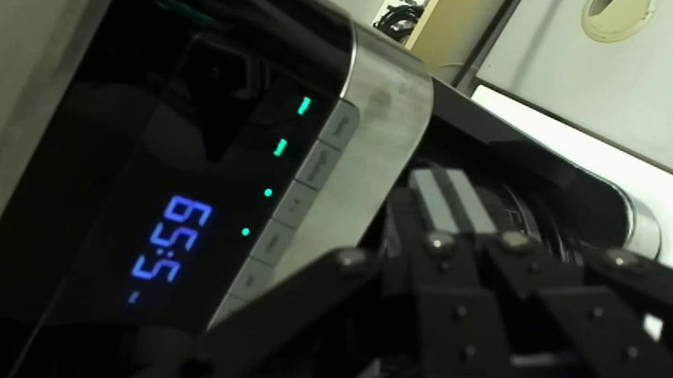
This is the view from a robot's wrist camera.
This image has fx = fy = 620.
- i need the depth for point (68, 91)
- That's 17.9 cm.
- I want the one farther from the camera, point (510, 187) or point (103, 148).
- I think point (510, 187).
- I'd like to know the distance between point (103, 148) and point (248, 135).
- About 4.6 cm, straight-line.
- what is distance of point (598, 181) to the camera
- It's roughly 37.8 cm from the lens.
- Tell me the distance from the viewpoint to point (248, 135).
- Close to 20.9 cm.
- Depth of point (227, 288) from the viewer?
- Close to 23.1 cm.
- Find the distance between point (259, 184) and the camera.
- The depth is 21.8 cm.
